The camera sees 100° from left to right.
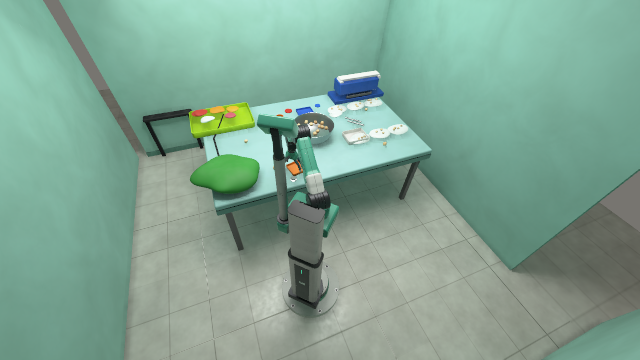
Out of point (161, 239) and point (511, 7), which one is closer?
point (511, 7)

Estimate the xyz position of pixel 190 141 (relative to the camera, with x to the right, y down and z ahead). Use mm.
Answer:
(-1616, -480, 3367)

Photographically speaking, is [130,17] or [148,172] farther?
[148,172]

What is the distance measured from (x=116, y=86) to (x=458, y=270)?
3694 mm

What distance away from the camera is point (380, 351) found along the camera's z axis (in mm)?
1984

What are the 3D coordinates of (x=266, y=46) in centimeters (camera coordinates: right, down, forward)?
(-57.8, -144.2, 291.6)

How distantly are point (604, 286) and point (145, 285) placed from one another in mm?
3974

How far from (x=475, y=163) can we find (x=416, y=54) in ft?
4.303

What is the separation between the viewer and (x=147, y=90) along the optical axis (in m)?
2.782

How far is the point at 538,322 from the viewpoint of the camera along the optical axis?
2164 mm

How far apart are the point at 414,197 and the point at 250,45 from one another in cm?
241.4

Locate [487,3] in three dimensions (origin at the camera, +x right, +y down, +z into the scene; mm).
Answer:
(1278, -1347, 2059)

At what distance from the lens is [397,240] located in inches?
103.42

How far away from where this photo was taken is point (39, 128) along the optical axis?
5.431 ft

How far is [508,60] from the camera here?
6.621 feet

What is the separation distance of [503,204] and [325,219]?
176.2cm

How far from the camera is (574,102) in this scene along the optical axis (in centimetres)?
170.7

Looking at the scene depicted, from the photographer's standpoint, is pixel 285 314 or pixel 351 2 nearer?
pixel 285 314

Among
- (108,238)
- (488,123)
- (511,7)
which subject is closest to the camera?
(511,7)

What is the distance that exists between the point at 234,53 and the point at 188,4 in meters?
0.562

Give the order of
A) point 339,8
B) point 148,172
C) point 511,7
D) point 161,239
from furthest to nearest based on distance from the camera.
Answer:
point 148,172
point 339,8
point 161,239
point 511,7

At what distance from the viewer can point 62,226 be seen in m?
1.630

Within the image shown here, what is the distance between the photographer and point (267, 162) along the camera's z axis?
2235 mm
